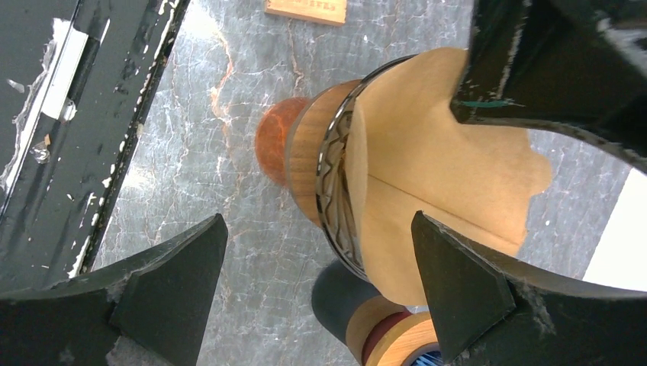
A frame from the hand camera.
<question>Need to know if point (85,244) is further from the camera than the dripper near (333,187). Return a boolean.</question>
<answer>true</answer>
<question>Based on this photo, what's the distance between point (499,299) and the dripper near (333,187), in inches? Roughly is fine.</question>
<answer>The direct distance between point (499,299) and the dripper near (333,187) works out to 3in.</answer>
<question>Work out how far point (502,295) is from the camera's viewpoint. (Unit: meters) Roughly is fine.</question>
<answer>Relative to the camera, point (502,295) sits at a depth of 0.08m.</answer>
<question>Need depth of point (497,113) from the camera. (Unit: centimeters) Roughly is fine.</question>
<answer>The range from the camera to point (497,113) is 13cm.</answer>
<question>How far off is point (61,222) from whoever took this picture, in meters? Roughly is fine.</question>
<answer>Point (61,222) is at a depth of 0.27m.</answer>
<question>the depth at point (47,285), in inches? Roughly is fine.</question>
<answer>In this image, the depth of point (47,285) is roughly 11in.</answer>
